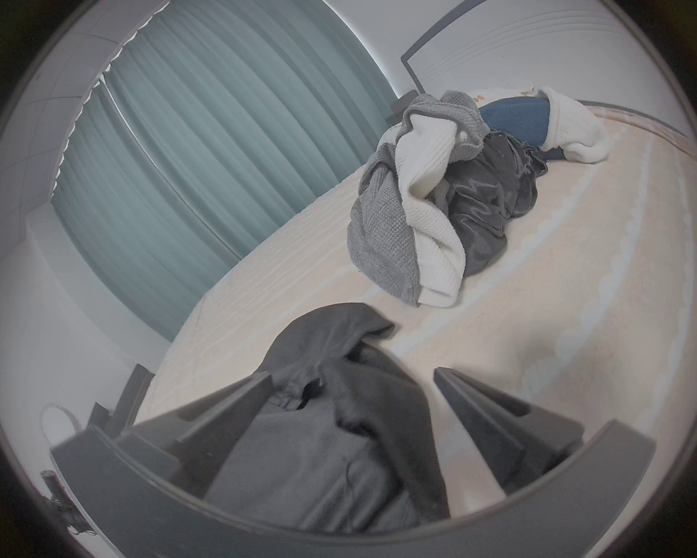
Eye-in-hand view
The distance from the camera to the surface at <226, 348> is 32.2 centimeters.
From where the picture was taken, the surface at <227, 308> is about 51.0 centimeters away.
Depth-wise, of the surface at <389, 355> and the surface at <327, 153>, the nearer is the surface at <389, 355>.
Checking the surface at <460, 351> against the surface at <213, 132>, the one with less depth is the surface at <460, 351>.
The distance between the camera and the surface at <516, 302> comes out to 10.4 centimeters.
